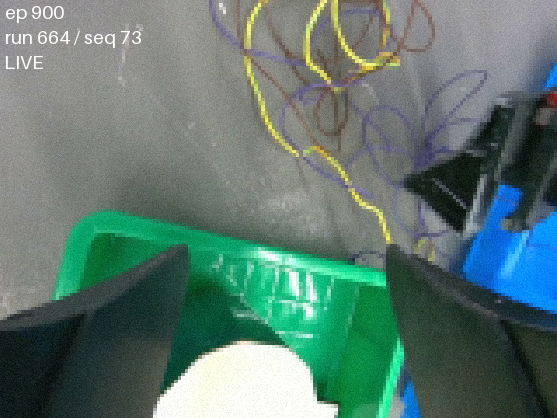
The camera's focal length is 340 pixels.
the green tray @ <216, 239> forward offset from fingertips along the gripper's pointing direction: 0.04 metres
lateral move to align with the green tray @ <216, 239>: 0.04 metres to the left
